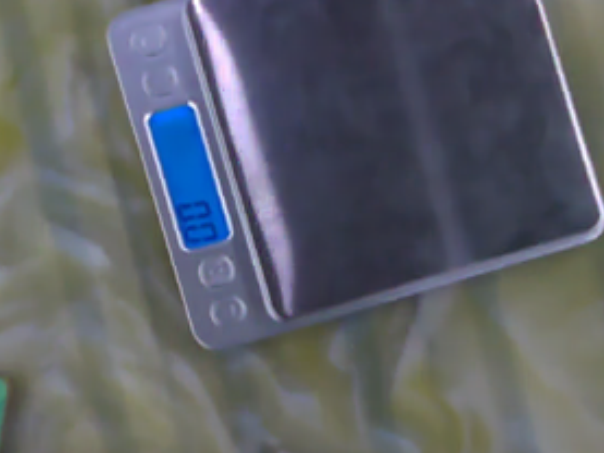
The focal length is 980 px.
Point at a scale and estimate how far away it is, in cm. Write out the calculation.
Location: (367, 157)
Endpoints: (153, 187), (561, 68)
Span in the image = sqrt((561 - 153)^2 + (187 - 68)^2) = 425 px
Actual span ≈ 14.2 cm
Depth = focal length * actual span / span in the image = 980 * 14.2 / 425 = 32.7 cm
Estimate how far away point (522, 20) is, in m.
0.330
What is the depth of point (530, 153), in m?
0.330
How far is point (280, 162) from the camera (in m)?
0.329
